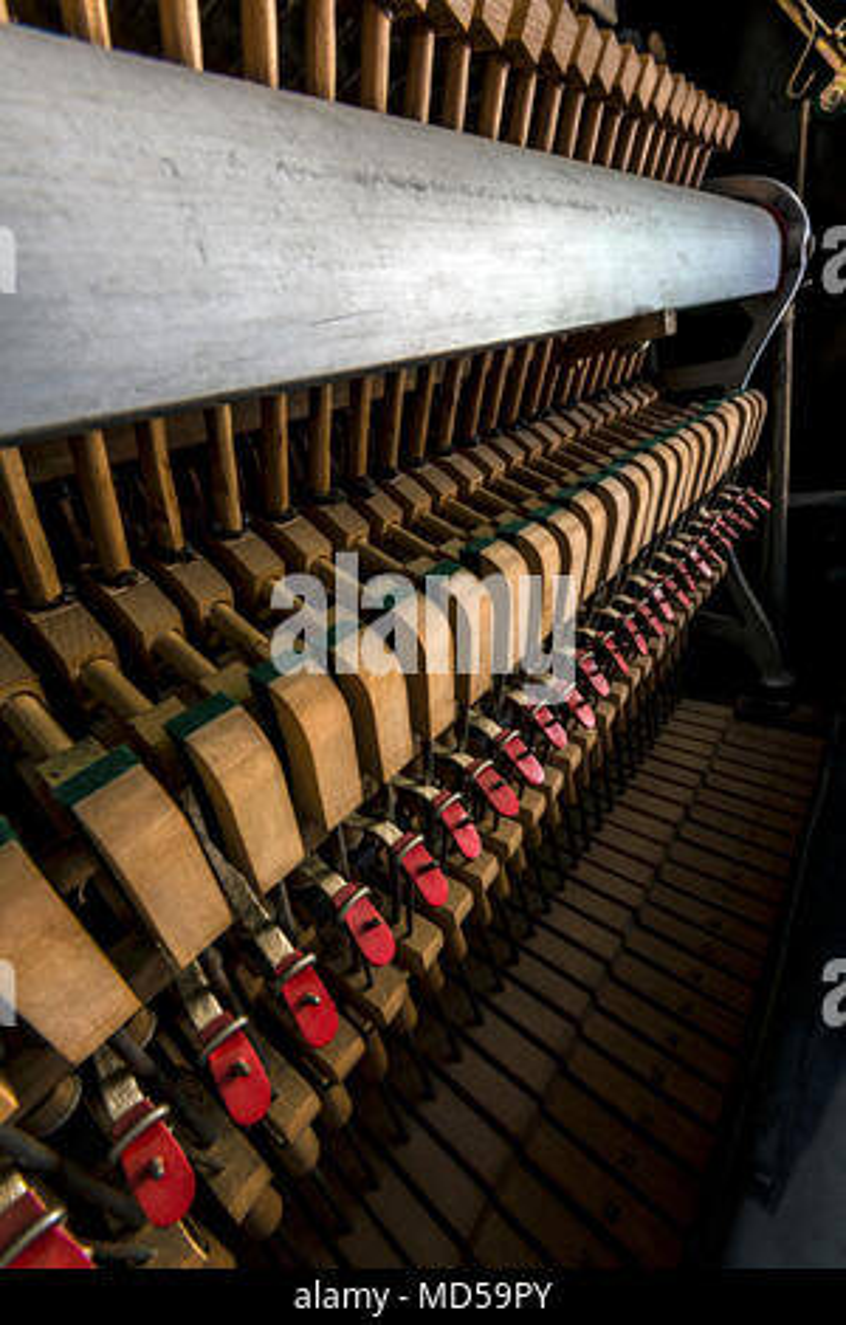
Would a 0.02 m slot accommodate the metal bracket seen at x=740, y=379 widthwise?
no
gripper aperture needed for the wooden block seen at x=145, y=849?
0.012 m
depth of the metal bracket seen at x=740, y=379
0.380 m
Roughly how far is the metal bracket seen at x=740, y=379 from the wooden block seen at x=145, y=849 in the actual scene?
0.374 m
